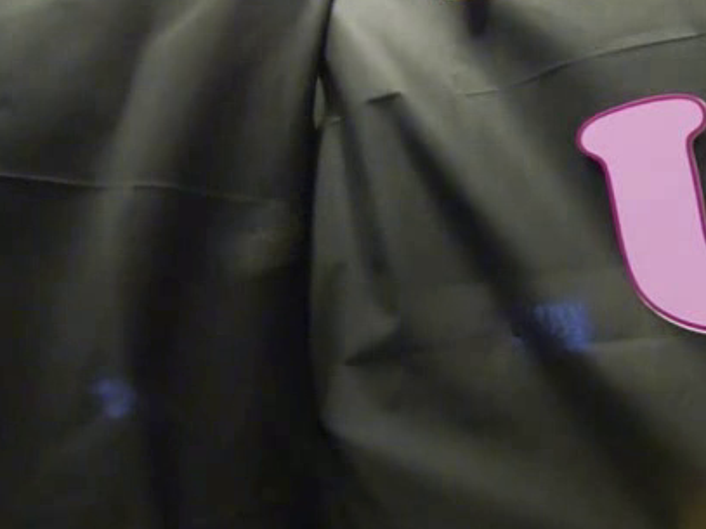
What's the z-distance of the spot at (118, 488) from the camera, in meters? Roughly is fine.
0.47
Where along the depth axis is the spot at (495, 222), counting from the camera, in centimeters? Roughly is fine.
66
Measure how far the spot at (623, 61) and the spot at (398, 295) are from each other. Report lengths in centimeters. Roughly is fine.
44
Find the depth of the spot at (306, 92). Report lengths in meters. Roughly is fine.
0.80
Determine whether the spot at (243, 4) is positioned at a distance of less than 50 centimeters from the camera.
No.
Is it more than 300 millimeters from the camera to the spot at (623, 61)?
Yes.
